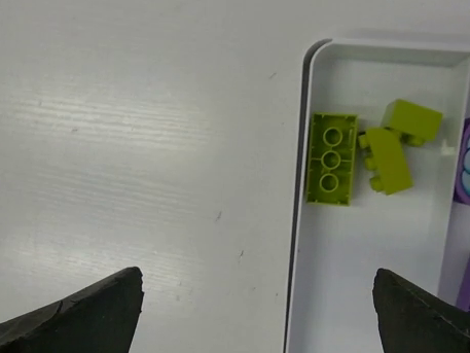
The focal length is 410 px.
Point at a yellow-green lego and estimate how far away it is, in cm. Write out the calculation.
Position in the image: (380, 146)
Edges: (375, 128), (394, 193)
Span in pixels = sqrt((394 - 375)**2 + (193 - 128)**2) = 68 px
True span ~ 4.6 cm
Depth = focal length * true span / span in pixels = 410 * 4.6 / 68 = 27.7 cm
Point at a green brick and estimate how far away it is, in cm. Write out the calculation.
Position in the image: (331, 151)
Edges: (328, 203), (334, 115)
Span in pixels = sqrt((334 - 328)**2 + (203 - 115)**2) = 88 px
True span ~ 6.2 cm
Depth = focal length * true span / span in pixels = 410 * 6.2 / 88 = 28.9 cm
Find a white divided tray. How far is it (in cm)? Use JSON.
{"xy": [421, 235], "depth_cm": 30.9}
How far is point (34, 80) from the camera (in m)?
0.315
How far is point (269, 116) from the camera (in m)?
0.306
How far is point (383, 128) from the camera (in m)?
0.269
